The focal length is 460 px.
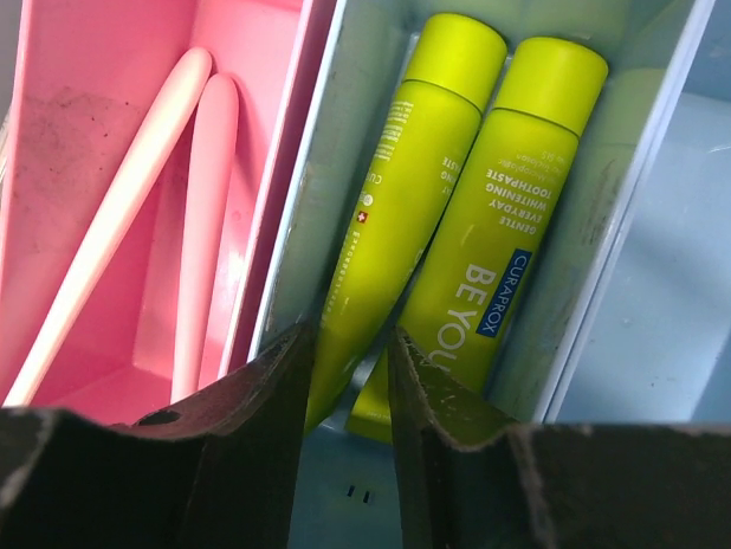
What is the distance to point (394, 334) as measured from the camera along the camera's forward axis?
0.439 ft

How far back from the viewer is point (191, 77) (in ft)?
0.561

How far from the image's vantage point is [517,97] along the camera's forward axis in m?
0.136

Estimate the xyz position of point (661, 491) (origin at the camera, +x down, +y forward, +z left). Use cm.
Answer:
(1.5, 3.1, -2.0)

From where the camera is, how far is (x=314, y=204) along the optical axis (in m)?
0.122

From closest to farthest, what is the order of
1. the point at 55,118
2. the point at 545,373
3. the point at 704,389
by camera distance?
the point at 545,373 < the point at 55,118 < the point at 704,389

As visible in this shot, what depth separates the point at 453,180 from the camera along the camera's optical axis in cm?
14.4

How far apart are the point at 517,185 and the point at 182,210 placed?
0.132 meters

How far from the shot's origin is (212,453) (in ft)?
0.202

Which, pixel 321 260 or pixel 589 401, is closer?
pixel 321 260

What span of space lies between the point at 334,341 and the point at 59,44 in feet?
0.372

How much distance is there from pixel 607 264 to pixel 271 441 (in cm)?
8.2

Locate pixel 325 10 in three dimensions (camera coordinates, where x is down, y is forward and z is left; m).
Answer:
(-0.065, 0.114, 0.010)

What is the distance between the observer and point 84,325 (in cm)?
17.0

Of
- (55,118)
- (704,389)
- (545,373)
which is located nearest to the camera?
(545,373)

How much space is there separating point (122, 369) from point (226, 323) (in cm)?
5.2

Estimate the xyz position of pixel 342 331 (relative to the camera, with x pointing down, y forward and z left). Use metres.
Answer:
(0.017, 0.140, 0.007)

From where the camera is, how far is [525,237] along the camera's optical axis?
0.140 m

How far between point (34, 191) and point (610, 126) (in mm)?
160

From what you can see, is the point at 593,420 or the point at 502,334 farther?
the point at 593,420

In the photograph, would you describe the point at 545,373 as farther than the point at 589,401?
No

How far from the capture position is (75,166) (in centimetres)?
14.4

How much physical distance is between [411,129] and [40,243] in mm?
118
